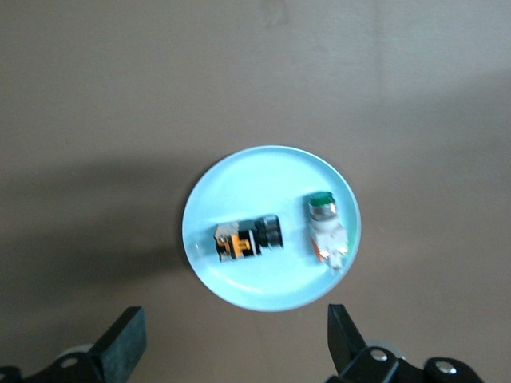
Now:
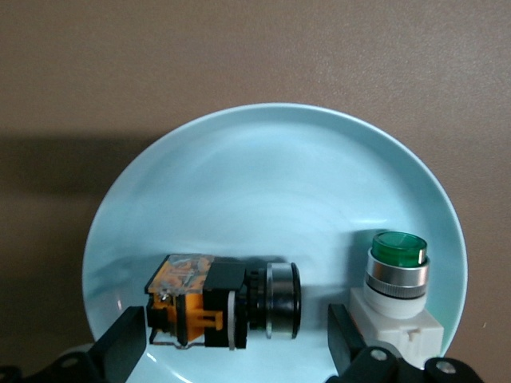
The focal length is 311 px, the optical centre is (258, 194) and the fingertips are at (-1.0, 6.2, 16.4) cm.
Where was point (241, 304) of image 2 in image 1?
[255, 236]
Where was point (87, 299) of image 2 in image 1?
[186, 249]
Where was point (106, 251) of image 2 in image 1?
[190, 227]
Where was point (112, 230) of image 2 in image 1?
[191, 217]
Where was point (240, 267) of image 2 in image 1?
[252, 221]
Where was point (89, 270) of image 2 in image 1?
[185, 236]
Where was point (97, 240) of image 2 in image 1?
[186, 222]
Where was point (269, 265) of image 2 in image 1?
[265, 218]
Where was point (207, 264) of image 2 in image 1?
[237, 224]
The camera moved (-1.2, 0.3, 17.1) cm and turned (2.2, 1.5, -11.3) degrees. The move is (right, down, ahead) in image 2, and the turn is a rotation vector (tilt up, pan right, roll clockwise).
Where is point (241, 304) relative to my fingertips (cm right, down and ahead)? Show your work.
Match in image 1: (255, 236)
Lens distortion: small
Without the rotation = (255, 236) rotated by (-2.2, -1.5, 11.3) degrees = (237, 246)
Disparity in y = 246 − 304 = -58 px
Pixels from centre = 246 − 194 = 52 px
Depth = (focal length × move down − pixels from centre × move ahead) / disparity = (311 × 0.3 − 52 × 17.1) / (-58) = (93.3 − 889.2) / (-58) = -795.9 / (-58) = 13.7 cm
Right of the camera = (x − centre x) × depth / focal length = (241 − 258) × 13.7 / 311 = -0.7 cm
Down from the camera = (y − centre y) × depth / focal length = (304 − 194) × 13.7 / 311 = 4.8 cm
From the fingertips = (right, down, depth) − fingertips = (-0.7, 4.8, 13.7) − (-1.0, 6.2, 16.4) = (0.3, -1.4, -2.7) cm
If I closed now, would that point be between the fingertips? maybe
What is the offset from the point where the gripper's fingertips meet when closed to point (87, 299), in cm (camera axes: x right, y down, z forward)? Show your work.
Match in image 1: (186, 249)
Lens distortion: small
Without the rotation = (186, 249) rotated by (-2.2, -1.5, 11.3) degrees = (166, 246)
Disparity in x = 166 − 87 = 79 px
Pixels from centre = 166 − 258 = -92 px
Depth = (focal length × move right − pixels from centre × move ahead) / disparity = (311 × (-1.2) − (-92) × 17.1) / 79 = (-373.2 − (-1573.2)) / 79 = 1200 / 79 = 15.2 cm
Right of the camera ≈ -8.5 cm
Down from the camera ≈ 5.2 cm
From the fingertips = (right, down, depth) − fingertips = (-8.5, 5.2, 15.2) − (-1.0, 6.2, 16.4) = (-7.5, -1.0, -1.2) cm
If I closed now, would that point be between the fingertips? no
